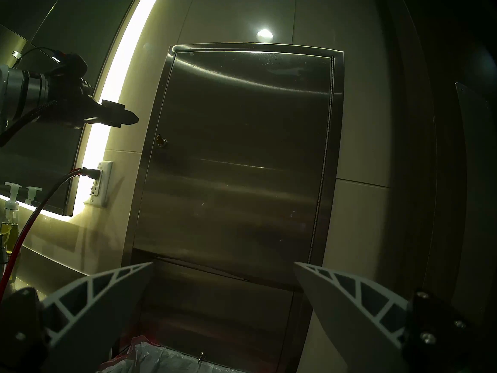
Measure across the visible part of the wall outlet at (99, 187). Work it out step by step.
Real size: about 12.0 cm
Endpoints: (94, 206), (107, 160)
Size in pixels = sqrt((107 - 94)^2 + (206 - 160)^2) = 48 px
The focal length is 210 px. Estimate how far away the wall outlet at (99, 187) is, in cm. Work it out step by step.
Distance = focal length * real size / size in pixels = 210 * 12.0 / 48 = 52.5 cm
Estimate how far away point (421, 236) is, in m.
0.338
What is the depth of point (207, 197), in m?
0.448
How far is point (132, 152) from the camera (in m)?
0.500
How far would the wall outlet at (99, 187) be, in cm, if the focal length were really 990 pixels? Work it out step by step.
Distance = focal length * real size / size in pixels = 990 * 12.0 / 48 = 247.5 cm
